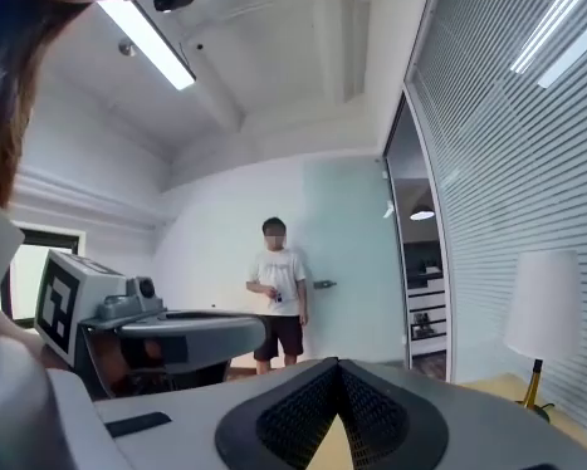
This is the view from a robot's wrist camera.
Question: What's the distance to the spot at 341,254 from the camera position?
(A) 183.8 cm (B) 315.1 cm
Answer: (A)

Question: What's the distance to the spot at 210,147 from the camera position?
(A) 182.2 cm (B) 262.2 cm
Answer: (B)

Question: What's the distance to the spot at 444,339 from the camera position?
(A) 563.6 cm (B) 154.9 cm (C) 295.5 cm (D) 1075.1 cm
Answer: (B)

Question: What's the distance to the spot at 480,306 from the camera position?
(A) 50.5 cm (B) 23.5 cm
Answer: (A)

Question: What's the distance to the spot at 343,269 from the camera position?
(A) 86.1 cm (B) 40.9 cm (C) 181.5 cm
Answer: (C)

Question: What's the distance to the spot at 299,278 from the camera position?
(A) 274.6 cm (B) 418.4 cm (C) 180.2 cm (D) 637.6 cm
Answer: (C)

